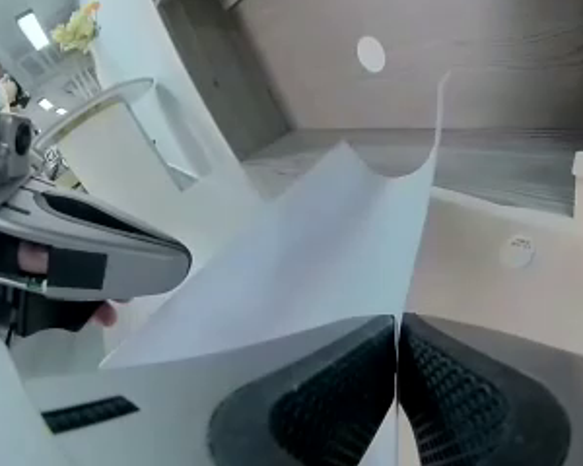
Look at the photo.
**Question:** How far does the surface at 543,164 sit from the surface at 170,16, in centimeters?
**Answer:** 62.1 cm

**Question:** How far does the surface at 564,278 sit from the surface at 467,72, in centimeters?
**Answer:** 23.8 cm

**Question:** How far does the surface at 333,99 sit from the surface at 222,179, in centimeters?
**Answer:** 26.2 cm

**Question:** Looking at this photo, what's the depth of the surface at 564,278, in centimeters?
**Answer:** 11.9 cm

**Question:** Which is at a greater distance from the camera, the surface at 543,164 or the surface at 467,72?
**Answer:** the surface at 467,72

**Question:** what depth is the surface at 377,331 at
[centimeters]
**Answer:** 9.9 cm

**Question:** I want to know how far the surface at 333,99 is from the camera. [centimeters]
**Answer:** 44.8 cm

